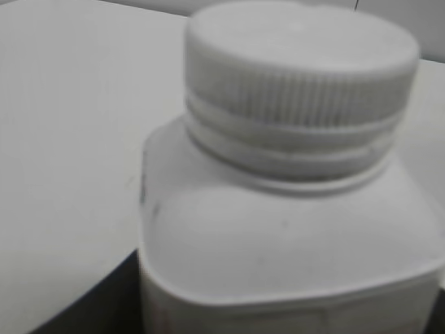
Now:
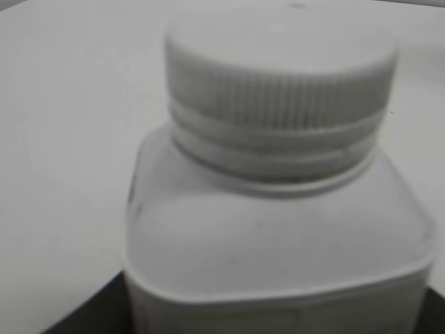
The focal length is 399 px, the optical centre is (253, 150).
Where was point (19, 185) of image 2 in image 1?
out of view
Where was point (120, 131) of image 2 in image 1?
out of view
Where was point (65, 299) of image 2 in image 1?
out of view
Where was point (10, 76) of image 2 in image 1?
out of view
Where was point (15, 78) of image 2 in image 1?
out of view
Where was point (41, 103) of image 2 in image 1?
out of view
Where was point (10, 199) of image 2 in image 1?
out of view
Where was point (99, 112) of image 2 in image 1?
out of view
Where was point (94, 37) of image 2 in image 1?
out of view
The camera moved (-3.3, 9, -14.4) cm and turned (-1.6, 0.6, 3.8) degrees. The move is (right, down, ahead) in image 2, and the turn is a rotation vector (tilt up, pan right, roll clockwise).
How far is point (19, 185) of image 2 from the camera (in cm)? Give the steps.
Match in image 1: out of view, so can't triangulate
Depth by eye ≈ 21.8 cm
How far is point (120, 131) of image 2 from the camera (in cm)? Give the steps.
Match in image 1: out of view, so can't triangulate
Depth by eye ≈ 26.9 cm
